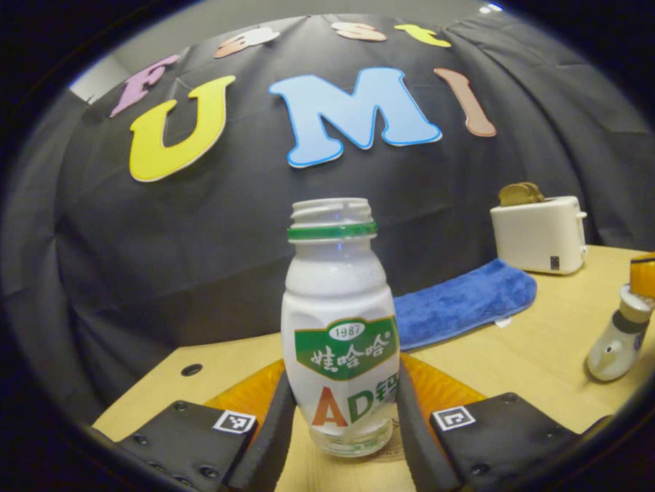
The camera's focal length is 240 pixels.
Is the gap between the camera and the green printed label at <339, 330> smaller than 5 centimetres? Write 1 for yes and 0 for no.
0
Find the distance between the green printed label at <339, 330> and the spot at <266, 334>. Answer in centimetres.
The distance is about 45.0 centimetres.
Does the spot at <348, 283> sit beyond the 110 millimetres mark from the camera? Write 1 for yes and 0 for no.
0
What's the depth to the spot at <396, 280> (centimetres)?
Estimated at 45.5 centimetres.
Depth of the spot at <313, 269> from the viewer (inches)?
Estimated at 3.4 inches.
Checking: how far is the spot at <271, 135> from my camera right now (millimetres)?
The depth is 424 millimetres.
